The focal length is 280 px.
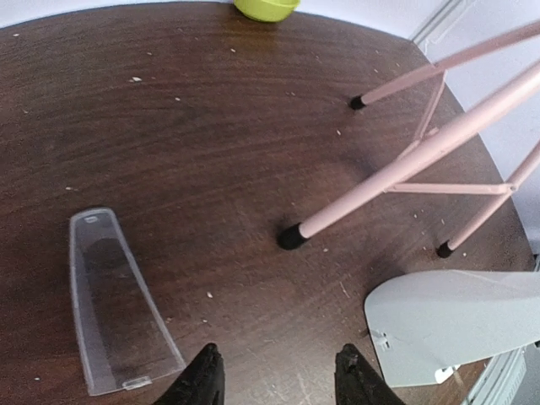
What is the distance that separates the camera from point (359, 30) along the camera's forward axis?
52.4 cm

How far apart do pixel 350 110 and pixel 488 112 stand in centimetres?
25.6

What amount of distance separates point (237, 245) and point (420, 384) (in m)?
0.22

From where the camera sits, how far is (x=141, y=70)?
0.881ft

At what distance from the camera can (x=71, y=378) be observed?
148 millimetres

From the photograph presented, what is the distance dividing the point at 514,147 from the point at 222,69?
2.423 feet

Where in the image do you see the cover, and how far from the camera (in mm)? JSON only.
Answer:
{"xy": [114, 299], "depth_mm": 186}

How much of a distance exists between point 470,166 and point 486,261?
206mm

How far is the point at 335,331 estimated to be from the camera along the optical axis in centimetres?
24.8

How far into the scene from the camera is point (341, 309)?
0.850 feet

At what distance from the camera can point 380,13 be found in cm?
54.9

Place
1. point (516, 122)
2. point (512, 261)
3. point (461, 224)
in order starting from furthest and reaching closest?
1. point (516, 122)
2. point (512, 261)
3. point (461, 224)

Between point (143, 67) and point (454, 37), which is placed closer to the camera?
point (143, 67)

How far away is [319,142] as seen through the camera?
0.33m

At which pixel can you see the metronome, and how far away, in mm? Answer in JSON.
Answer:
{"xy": [456, 321], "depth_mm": 185}

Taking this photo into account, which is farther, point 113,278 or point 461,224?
point 461,224

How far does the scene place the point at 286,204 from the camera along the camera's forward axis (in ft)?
0.91

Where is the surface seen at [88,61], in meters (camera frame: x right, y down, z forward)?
(-0.218, -0.173, 0.246)

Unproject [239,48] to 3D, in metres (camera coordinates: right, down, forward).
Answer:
(-0.052, -0.221, 0.342)
